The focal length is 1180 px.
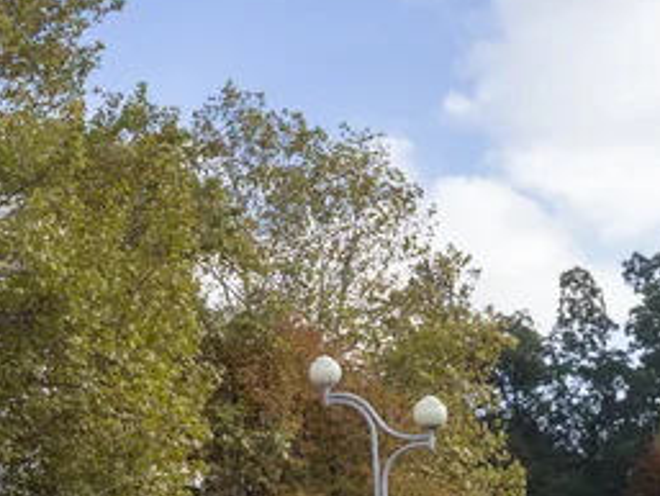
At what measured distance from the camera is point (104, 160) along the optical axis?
25.0 m

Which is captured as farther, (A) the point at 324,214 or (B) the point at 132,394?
(A) the point at 324,214

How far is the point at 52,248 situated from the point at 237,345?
13067mm

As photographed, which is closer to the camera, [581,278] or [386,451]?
[386,451]

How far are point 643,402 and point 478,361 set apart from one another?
110 ft

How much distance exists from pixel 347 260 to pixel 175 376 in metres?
13.0

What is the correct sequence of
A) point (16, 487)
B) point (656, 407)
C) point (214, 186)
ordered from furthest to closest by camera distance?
point (656, 407) → point (214, 186) → point (16, 487)

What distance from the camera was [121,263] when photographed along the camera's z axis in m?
21.4

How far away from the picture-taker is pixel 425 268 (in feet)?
116

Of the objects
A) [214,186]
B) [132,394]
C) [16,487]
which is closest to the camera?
[132,394]

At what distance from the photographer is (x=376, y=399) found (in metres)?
30.7

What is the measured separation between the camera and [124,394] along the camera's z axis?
20020 mm

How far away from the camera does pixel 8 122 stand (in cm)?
2089

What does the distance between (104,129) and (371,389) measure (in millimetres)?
10817

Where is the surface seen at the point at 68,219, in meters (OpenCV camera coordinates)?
(-4.80, -0.52, 21.30)

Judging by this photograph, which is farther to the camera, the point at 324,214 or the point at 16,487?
the point at 324,214

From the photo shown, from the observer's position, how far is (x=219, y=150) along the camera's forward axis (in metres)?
35.0

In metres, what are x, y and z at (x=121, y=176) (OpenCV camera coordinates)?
(-4.43, -1.53, 24.85)

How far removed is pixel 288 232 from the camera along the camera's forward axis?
113 ft

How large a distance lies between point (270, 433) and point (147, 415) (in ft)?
31.7

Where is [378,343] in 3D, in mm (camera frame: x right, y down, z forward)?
(1347, 2692, 33935)

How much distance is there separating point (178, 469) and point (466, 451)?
1279 centimetres

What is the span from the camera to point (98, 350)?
1999cm
